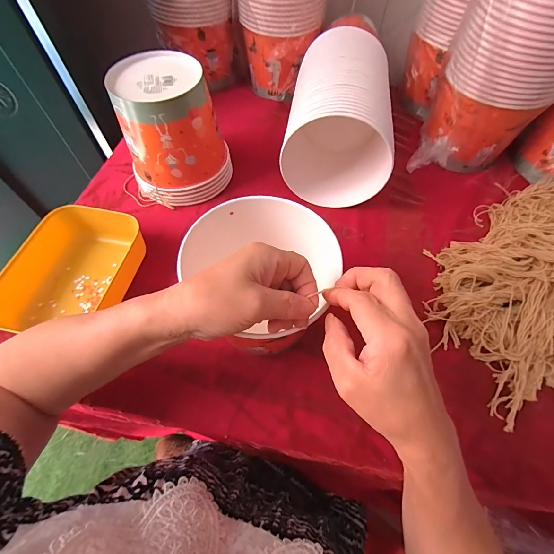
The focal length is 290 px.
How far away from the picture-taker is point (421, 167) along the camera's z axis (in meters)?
0.557

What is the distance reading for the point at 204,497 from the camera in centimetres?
24.9

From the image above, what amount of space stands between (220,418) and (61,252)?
1.116ft

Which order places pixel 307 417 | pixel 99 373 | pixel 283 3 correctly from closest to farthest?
pixel 99 373 < pixel 307 417 < pixel 283 3

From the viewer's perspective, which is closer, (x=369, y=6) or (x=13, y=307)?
(x=13, y=307)

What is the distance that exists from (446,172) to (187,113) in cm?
47.1

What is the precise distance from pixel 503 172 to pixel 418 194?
18.5 centimetres

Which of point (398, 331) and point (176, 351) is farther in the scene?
point (176, 351)

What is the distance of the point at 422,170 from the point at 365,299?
1.478 feet

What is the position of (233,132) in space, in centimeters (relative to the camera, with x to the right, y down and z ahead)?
(-9.5, -31.4, 63.5)

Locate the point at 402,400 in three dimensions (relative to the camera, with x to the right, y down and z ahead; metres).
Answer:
(0.084, 0.082, 0.195)

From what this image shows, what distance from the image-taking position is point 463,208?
517 mm

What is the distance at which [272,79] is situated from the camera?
0.628m

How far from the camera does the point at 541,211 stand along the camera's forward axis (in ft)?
1.399

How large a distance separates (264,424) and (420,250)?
0.348 metres

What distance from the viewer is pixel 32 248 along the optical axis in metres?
0.401

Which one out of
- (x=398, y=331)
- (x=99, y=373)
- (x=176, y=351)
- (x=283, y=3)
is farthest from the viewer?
(x=283, y=3)

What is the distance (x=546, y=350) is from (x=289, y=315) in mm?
352

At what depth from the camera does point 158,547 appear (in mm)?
199

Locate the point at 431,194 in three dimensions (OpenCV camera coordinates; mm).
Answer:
(283, -152, 536)

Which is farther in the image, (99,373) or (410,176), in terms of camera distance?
(410,176)

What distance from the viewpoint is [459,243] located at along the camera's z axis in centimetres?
46.0

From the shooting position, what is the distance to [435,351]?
1.266 ft
